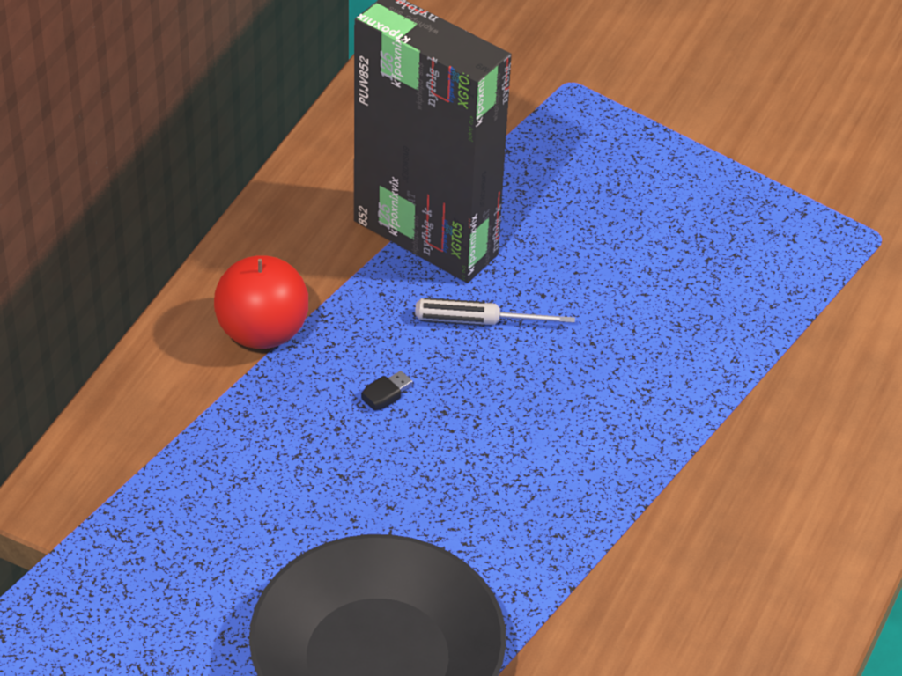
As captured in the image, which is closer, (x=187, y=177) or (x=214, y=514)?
(x=214, y=514)

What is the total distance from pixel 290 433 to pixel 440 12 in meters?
0.429

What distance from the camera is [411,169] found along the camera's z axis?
5.199 feet

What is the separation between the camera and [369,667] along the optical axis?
55.21 inches

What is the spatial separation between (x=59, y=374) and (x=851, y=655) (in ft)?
3.121

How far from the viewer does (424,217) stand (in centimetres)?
160.7

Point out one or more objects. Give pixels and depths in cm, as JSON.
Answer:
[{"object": "plug", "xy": [385, 390], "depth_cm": 154.2}, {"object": "box", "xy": [429, 135], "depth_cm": 155.2}]

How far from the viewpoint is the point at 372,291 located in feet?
5.296

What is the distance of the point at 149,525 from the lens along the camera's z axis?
1.473 metres

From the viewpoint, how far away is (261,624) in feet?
4.589

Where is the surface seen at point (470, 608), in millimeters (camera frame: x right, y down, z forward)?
(12, 158, 1419)

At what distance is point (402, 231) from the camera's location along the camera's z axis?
5.354 ft

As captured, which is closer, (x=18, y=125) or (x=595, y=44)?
(x=595, y=44)

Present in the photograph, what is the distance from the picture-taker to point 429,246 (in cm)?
162.3

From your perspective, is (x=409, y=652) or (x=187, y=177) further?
(x=187, y=177)

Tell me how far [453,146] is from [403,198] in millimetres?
78

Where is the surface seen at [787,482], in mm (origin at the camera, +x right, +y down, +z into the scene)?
(210, 90, 1514)

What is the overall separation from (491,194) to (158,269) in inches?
29.79
